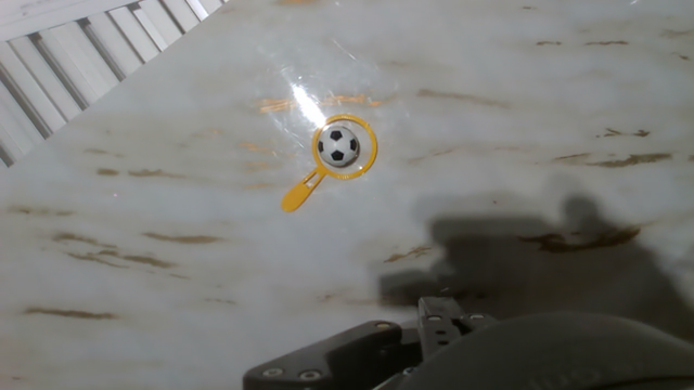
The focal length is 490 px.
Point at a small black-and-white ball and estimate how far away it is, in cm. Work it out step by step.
Location: (338, 144)
Edges: (318, 146), (358, 146)
Size in the image = 358 - 318 = 40 px
True size ≈ 3.5 cm
Depth = focal length × true size / size in the image = 490 × 3.5 / 40 = 42.9 cm
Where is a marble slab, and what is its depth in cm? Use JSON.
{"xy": [516, 211], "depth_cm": 45.8}
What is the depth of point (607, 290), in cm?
46.3
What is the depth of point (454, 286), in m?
0.464
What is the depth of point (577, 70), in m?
0.447
